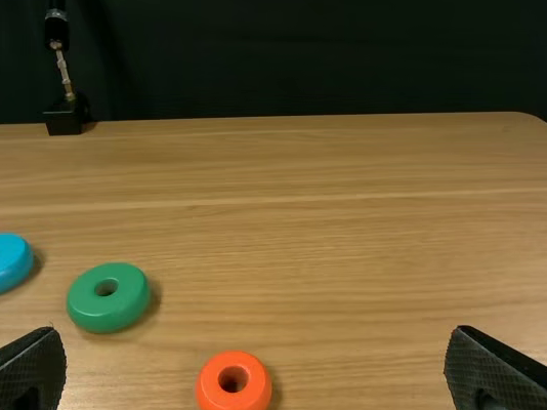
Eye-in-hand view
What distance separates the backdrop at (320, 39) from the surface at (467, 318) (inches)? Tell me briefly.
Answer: Looks like 19.3 inches.
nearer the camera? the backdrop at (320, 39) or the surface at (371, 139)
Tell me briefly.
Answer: Should be the surface at (371, 139).
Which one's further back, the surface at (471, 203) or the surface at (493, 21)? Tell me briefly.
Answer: The surface at (493, 21) is farther.
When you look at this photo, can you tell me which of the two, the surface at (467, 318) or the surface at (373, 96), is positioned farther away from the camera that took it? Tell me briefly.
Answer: That would be the surface at (373, 96).
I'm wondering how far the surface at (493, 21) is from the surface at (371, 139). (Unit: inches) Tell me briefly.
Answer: roughly 11.9 inches
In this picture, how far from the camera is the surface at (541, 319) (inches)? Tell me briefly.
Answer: Around 11.6 inches.
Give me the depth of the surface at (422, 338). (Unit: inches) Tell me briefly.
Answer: Roughly 10.9 inches from the viewpoint.
